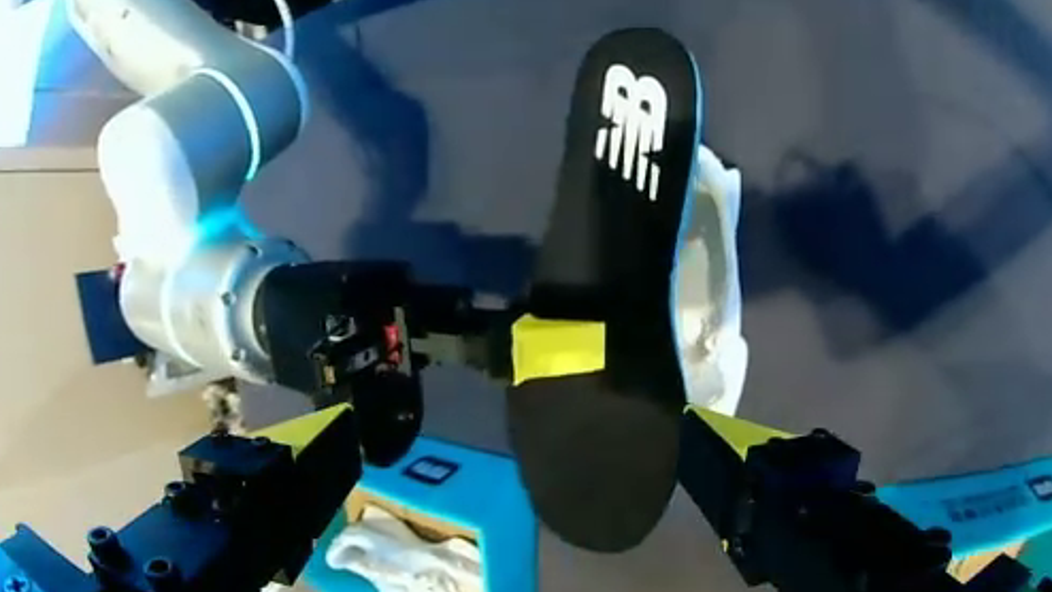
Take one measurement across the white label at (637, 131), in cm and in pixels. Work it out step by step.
Physical span ≈ 2.8 cm
Edges: (600, 127), (664, 135)
Span in the image = √((664 - 600)² + (135 - 127)²) = 64 px
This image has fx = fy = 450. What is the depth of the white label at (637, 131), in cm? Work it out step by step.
Depth = focal length × physical span / span in the image = 450 × 2.8 / 64 = 19.7 cm
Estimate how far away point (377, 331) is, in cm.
19.5
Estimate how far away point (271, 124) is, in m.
0.291
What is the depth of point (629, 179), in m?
0.183
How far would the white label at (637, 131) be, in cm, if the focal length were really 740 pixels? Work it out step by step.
Depth = focal length × physical span / span in the image = 740 × 2.8 / 64 = 32.4 cm
